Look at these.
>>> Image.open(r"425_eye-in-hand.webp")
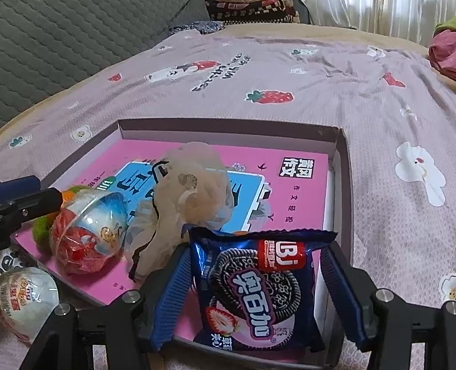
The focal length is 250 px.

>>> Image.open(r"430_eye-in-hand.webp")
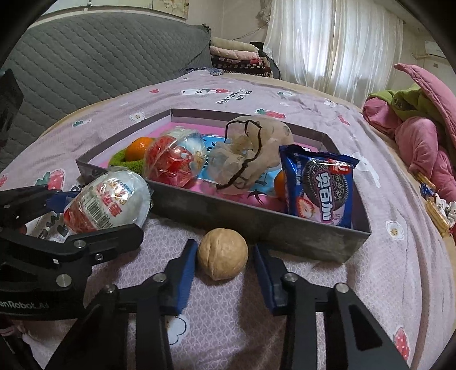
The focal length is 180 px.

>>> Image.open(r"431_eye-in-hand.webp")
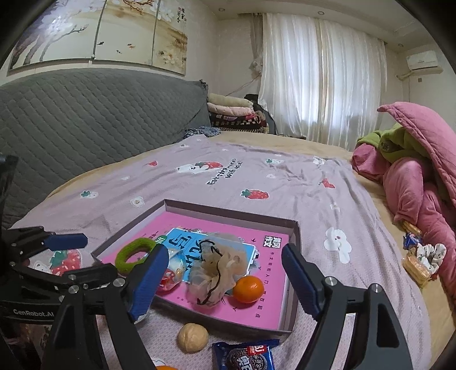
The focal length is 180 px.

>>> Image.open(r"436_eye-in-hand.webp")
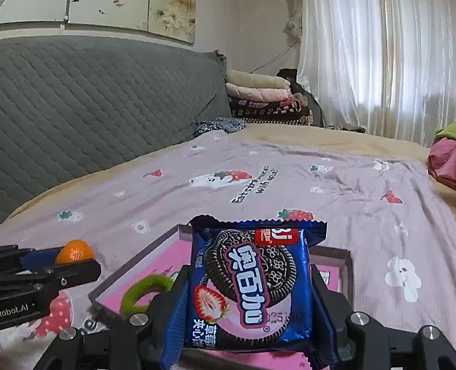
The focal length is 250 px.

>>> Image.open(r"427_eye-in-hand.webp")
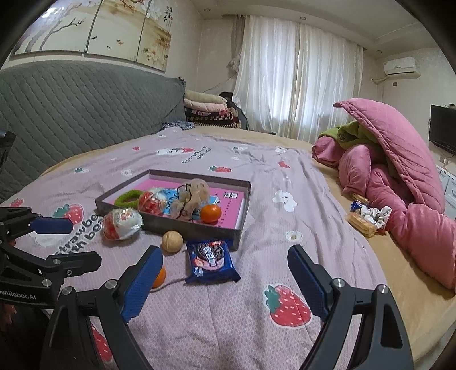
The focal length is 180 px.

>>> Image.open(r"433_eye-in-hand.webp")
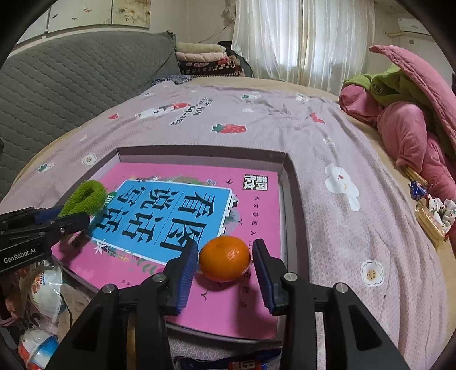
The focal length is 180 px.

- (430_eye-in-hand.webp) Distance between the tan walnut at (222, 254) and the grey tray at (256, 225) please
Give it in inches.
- 1.2 inches
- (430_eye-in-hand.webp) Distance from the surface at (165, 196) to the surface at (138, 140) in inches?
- 4.0 inches
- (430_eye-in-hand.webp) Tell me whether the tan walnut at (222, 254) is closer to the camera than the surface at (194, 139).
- yes
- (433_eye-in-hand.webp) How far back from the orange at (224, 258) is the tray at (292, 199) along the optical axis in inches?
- 2.8 inches
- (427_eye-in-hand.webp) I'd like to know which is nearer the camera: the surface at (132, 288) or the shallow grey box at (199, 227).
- the surface at (132, 288)
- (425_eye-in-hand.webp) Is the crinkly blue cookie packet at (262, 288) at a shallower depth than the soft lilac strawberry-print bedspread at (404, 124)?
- yes
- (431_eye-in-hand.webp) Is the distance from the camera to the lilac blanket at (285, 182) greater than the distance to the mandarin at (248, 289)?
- yes
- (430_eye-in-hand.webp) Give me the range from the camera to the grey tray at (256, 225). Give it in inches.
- 4.5 inches
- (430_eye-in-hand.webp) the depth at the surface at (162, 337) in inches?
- 1.7 inches
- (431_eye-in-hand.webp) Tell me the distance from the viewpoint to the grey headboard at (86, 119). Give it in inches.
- 22.2 inches
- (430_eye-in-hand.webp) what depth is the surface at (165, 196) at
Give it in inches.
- 4.9 inches
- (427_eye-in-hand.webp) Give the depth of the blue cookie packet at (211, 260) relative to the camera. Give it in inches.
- 8.5 inches
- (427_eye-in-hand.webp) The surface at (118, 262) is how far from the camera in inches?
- 8.3 inches
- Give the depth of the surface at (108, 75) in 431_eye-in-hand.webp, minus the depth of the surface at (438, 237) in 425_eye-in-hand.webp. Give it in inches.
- 18.2 inches
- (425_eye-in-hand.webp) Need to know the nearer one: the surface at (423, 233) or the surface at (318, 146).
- the surface at (423, 233)
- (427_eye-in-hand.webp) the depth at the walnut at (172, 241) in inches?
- 9.4 inches
